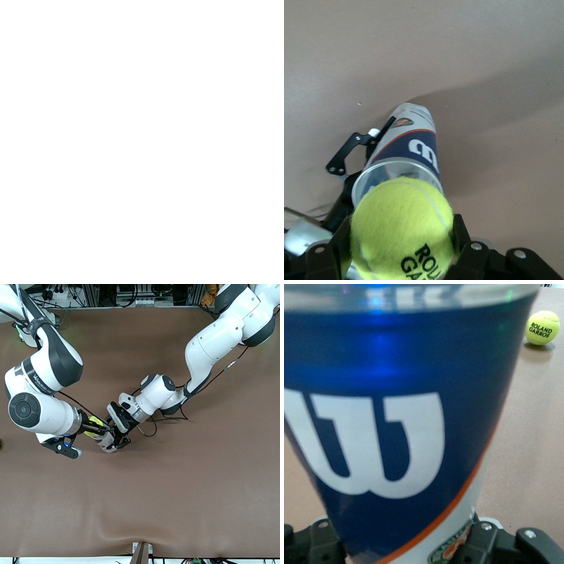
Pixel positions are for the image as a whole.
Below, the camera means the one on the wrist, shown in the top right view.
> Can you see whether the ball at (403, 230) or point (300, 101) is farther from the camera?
That's point (300, 101).
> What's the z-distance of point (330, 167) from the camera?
The camera is 0.276 metres from point (330, 167).
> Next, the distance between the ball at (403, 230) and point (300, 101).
That's roughly 0.350 metres.
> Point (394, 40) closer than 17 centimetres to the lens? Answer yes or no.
no
